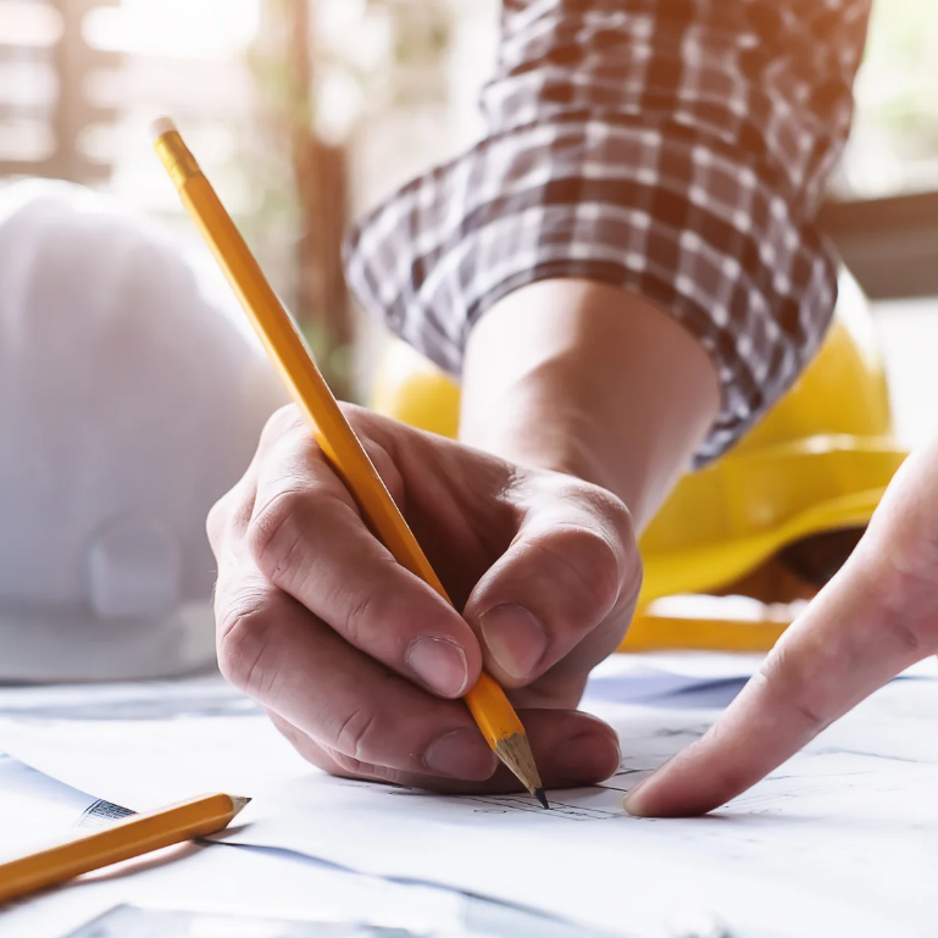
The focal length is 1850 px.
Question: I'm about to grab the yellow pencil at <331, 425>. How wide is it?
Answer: 0.8 centimeters.

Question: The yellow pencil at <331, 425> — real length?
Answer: 17.0 centimeters.

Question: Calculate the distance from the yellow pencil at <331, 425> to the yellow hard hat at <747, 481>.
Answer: 39.1 centimeters.

